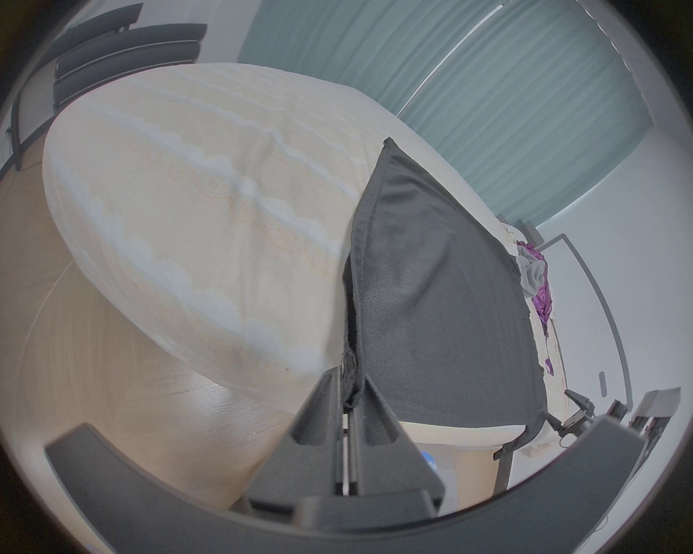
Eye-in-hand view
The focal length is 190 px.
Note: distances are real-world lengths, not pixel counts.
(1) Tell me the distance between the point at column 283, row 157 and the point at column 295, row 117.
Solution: Approx. 4.9 inches.
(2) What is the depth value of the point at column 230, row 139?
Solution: Approx. 4.8 inches.
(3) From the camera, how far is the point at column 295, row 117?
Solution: Approx. 8.0 inches.
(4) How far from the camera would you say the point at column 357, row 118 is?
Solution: Approx. 14.0 inches.
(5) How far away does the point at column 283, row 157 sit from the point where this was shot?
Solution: Approx. 5.8 inches.
